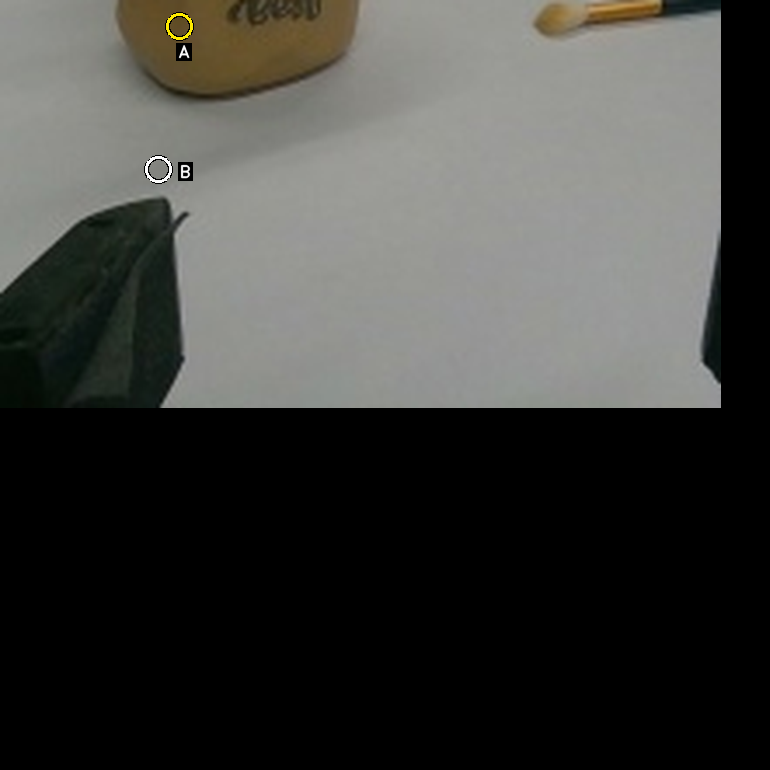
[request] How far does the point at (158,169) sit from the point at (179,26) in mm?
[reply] 47 millimeters
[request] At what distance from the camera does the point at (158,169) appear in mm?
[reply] 234 millimeters
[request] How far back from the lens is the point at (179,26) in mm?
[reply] 241 millimeters
